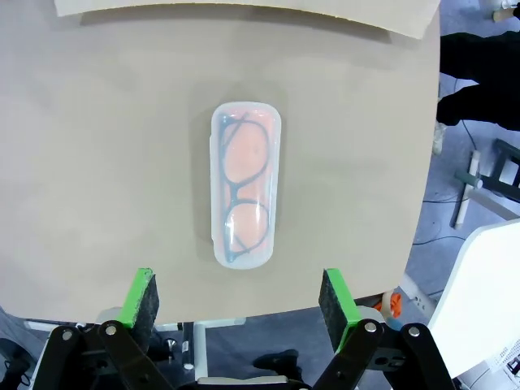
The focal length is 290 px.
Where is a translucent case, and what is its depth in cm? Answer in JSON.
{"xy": [244, 140], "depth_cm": 26.2}
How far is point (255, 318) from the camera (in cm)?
157.4
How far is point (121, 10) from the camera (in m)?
0.202
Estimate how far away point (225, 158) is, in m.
0.266
